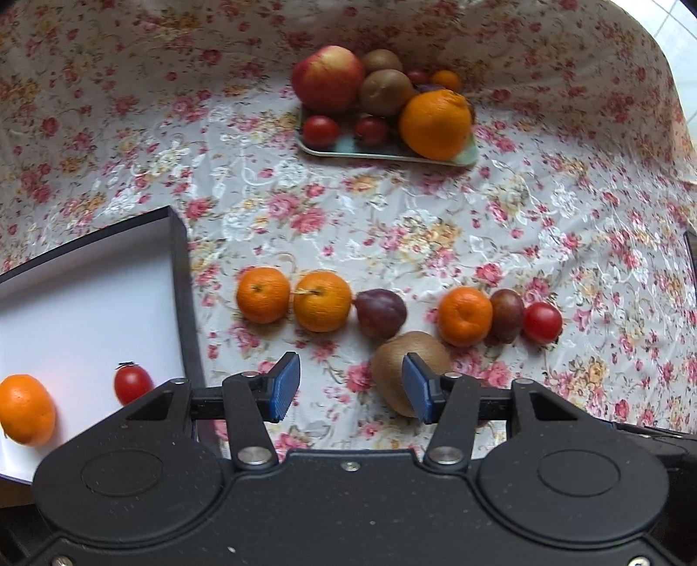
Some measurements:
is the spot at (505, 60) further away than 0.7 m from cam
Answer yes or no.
No.
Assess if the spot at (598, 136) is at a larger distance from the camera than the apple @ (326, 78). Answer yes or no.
Yes.
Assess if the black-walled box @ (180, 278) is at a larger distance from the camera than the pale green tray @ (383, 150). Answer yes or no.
No.
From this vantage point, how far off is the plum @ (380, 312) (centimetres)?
About 21 cm.
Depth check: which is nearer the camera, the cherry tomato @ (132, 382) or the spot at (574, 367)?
The cherry tomato @ (132, 382).
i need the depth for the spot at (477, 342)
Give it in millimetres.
About 221 mm.
